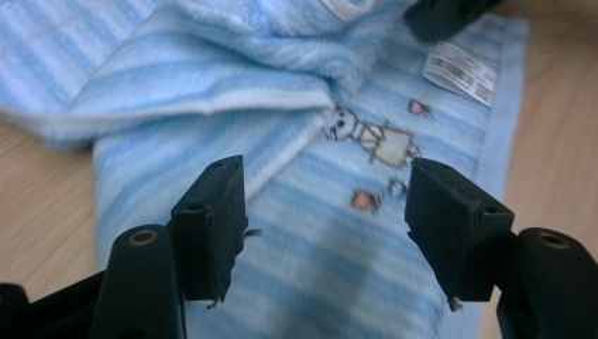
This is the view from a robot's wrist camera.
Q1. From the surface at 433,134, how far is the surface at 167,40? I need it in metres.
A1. approximately 0.140 m

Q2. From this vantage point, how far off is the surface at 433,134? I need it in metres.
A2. approximately 0.157 m

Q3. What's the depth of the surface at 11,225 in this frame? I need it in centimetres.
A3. approximately 12.8 cm

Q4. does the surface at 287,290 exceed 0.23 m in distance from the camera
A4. no

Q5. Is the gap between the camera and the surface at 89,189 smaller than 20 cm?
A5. yes

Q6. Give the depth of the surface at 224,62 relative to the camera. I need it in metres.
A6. approximately 0.143 m

